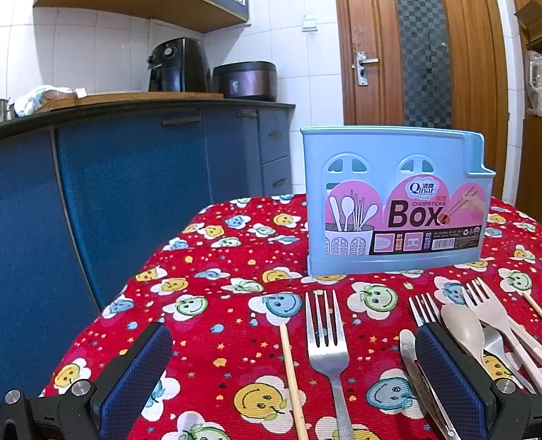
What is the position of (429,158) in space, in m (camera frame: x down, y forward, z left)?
(-0.055, 0.218, -0.134)

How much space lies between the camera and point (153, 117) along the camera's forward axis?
62.3 cm

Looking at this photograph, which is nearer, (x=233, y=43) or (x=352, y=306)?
(x=352, y=306)

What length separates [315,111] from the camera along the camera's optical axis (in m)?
1.45

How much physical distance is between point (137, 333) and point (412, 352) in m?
0.20

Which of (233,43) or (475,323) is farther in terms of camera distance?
(233,43)

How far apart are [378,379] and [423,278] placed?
0.11 meters

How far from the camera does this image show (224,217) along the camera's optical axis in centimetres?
46.8

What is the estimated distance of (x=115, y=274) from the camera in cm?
55.7

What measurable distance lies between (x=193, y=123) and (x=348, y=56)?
3.098 ft

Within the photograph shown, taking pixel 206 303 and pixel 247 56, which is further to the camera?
pixel 247 56

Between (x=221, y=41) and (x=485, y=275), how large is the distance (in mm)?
1760

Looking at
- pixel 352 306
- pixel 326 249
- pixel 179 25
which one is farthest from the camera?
pixel 179 25

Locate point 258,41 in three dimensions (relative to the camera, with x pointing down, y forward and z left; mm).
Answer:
(-1009, 1411, 92)

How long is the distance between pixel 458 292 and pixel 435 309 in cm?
4.5

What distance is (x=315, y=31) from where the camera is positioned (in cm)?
128.9

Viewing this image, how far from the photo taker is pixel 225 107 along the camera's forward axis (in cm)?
92.2

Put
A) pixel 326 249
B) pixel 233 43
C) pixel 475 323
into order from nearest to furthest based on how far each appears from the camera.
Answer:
pixel 475 323 → pixel 326 249 → pixel 233 43

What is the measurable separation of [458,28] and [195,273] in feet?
5.21

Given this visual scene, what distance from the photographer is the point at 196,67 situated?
99.2 cm

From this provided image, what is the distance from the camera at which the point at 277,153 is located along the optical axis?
137.3 cm

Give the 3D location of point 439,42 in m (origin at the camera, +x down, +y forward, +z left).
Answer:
(-0.910, 1.063, -0.806)

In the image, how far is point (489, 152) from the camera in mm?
1139
